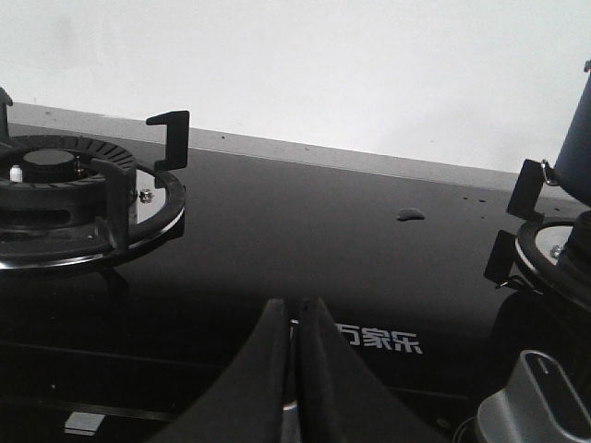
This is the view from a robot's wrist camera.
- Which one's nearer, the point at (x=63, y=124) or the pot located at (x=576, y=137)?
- the pot located at (x=576, y=137)
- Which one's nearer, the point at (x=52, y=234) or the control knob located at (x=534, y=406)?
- the control knob located at (x=534, y=406)
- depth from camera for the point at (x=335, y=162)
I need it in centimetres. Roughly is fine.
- about 52 centimetres
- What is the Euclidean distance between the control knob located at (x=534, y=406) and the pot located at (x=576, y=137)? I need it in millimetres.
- about 219 millimetres
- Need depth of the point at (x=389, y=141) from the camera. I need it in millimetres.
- about 575 millimetres
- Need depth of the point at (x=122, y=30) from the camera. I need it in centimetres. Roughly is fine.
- about 52 centimetres
